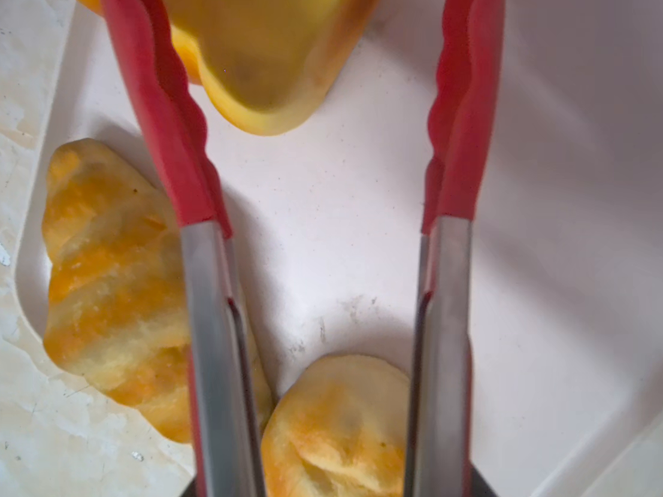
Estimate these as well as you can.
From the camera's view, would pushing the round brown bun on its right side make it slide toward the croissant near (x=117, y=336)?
yes
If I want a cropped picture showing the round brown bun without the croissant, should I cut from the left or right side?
left
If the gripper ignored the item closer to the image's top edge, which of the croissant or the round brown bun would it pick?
the round brown bun
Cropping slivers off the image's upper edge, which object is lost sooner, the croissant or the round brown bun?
the croissant
